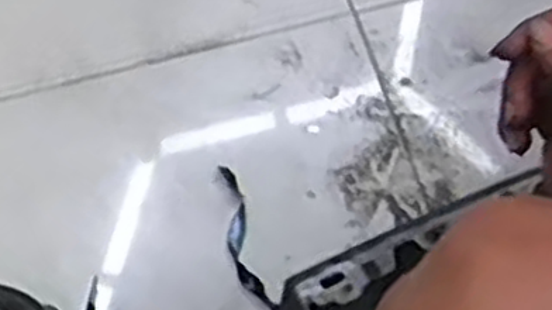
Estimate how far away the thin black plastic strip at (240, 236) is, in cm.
79.6
